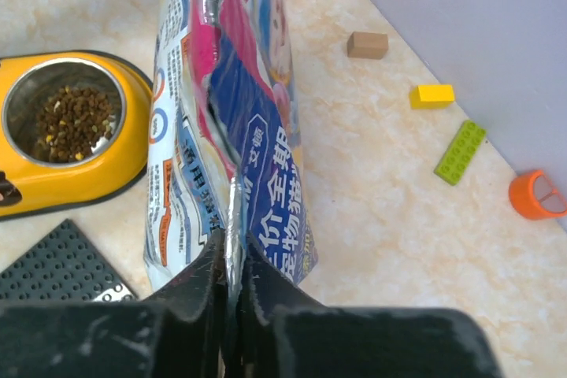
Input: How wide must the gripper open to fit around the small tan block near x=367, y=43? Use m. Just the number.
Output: 0.033
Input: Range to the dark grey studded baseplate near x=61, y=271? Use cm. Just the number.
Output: 38.6
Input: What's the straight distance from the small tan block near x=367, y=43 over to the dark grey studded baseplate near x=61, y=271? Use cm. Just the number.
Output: 49.2
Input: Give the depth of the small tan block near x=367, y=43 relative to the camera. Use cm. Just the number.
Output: 47.3
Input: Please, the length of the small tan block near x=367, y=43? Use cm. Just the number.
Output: 5.5
